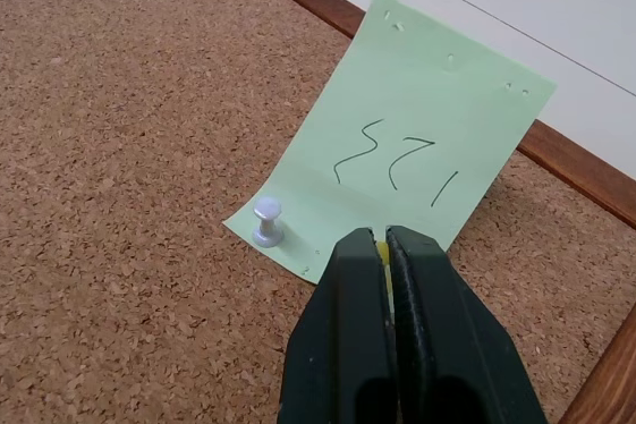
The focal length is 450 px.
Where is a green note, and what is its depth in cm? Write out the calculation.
Position in the image: (423, 111)
Edge pixels: (307, 279), (468, 39)
Apparent size = √((468 − 307)² + (279 − 39)²) = 289 px
True size ≈ 7.3 cm
Depth = focal length × true size ÷ apparent size = 450 × 7.3 ÷ 289 = 11.4 cm
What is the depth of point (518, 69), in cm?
11.0
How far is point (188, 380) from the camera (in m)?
0.091
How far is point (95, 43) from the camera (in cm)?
15.7
